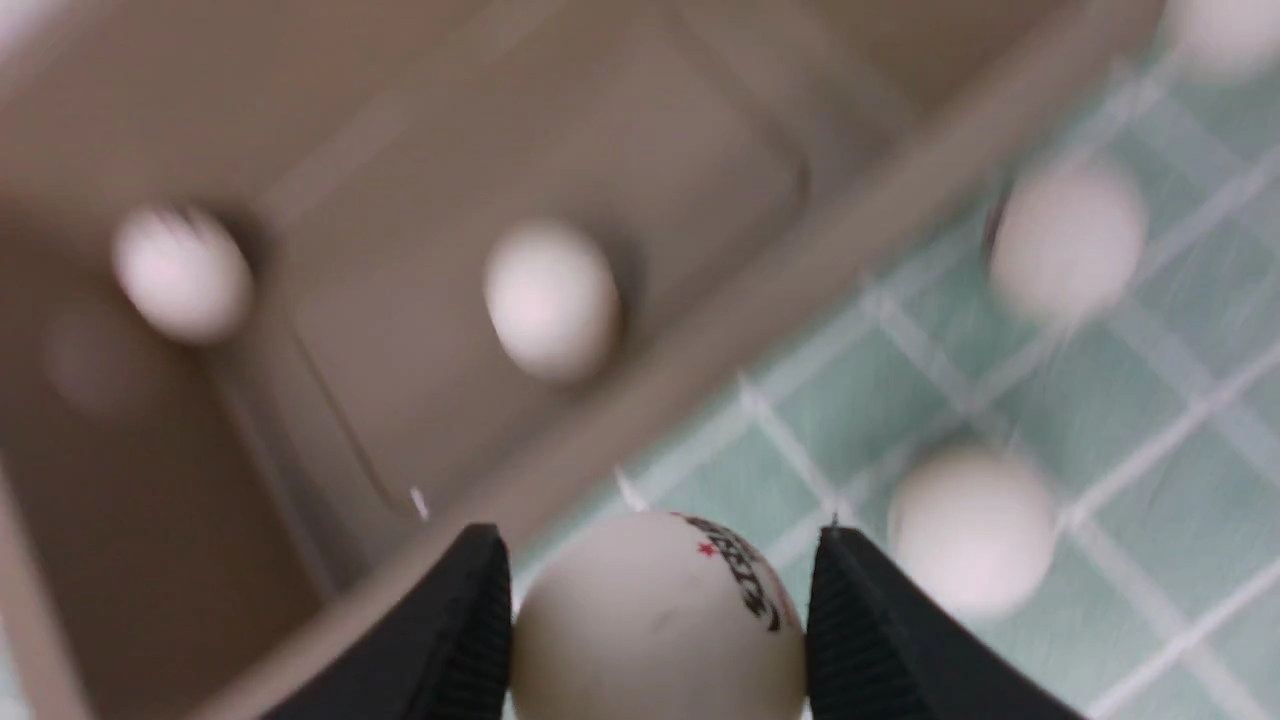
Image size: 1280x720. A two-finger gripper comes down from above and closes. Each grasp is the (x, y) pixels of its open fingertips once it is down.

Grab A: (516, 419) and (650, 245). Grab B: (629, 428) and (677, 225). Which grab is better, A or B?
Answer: A

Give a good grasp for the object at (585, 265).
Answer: [[501, 392], [640, 254]]

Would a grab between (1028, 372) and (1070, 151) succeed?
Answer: No

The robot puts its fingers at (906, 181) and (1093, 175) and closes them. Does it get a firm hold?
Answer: No

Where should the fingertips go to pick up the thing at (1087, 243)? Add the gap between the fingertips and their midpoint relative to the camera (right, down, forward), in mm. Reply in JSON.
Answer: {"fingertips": [[946, 218], [1166, 301]], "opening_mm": 62, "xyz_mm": [115, -32, 256]}

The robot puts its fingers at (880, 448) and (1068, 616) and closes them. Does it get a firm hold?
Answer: Yes

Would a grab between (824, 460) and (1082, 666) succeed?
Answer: Yes

